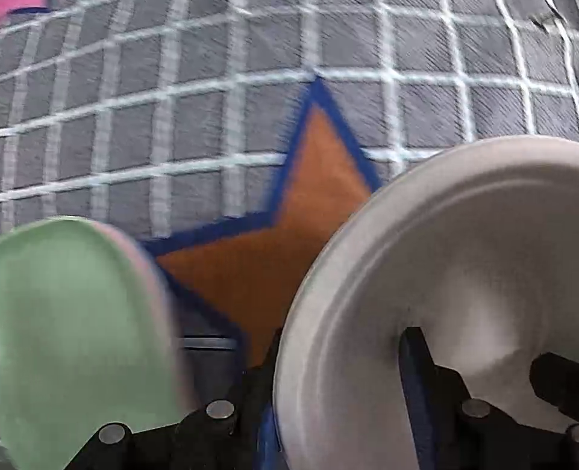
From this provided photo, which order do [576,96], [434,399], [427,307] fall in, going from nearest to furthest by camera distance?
[434,399]
[427,307]
[576,96]

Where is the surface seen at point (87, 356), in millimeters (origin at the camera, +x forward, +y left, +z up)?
(187, 121, -69)

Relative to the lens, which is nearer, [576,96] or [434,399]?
[434,399]

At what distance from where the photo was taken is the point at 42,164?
0.215 meters

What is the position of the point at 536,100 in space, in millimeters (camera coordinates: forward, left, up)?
(185, -152, 87)

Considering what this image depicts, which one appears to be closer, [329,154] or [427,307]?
[427,307]

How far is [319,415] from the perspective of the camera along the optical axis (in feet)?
0.321

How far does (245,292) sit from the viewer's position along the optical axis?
198mm

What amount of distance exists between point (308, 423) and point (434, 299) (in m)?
0.069

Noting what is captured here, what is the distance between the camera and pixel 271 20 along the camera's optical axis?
199 mm

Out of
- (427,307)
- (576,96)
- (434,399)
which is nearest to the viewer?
(434,399)

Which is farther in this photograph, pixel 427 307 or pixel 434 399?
pixel 427 307

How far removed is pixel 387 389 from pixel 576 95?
0.738 ft

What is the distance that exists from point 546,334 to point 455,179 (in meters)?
0.096

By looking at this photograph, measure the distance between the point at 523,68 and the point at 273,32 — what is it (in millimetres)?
160

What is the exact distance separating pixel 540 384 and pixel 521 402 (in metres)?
0.012

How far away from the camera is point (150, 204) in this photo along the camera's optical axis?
0.205 metres

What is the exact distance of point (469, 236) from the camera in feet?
0.378

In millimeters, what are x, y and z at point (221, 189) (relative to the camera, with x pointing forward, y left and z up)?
(201, 38, 24)

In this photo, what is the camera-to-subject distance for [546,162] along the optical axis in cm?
7.6

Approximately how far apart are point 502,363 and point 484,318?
2.4 cm

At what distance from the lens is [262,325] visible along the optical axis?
0.644 feet

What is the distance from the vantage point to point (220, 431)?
7.0cm
